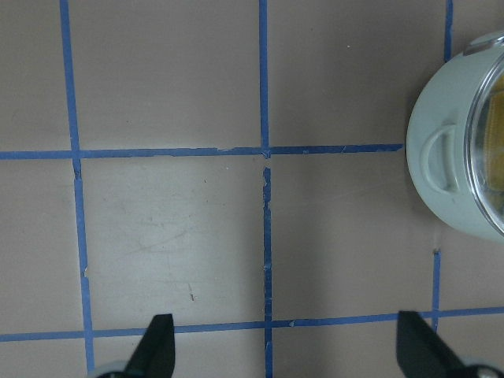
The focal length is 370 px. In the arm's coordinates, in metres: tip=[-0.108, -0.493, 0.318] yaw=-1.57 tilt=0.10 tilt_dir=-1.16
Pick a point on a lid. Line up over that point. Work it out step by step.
Lid: pixel (485, 130)
Where the gripper would land: (243, 216)
Gap right in the image ≈ 0.235 m
Gap up in the image ≈ 0.097 m
Image right, in the arm's axes = (cos(yaw), sin(yaw)) = (cos(-1.57), sin(-1.57)) = (0.001, -1.000)
Image up, in the arm's axes = (-sin(yaw), cos(yaw)) = (1.000, 0.001)
Move = gap right × image right + gap up × image up = 0.235 × (0.001, -1.000) + 0.097 × (1.000, 0.001) = (0.097, -0.235) m
New position = tip + move = (-0.108, -0.493) + (0.097, -0.235) = (-0.011, -0.728) m
Distance to move = √(0.097² + (-0.235)²) = 0.254 m
Lined up before the move (within 0.02 m)? 0.254 ≥ 0.02, so no
